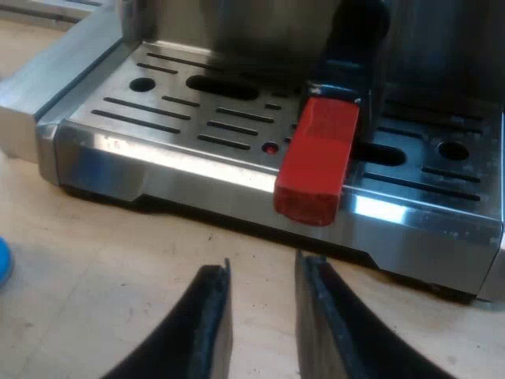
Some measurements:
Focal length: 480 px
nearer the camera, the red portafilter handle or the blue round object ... The red portafilter handle
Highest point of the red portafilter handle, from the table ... 6.0 inches
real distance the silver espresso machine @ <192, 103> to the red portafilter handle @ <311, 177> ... 8.3 inches
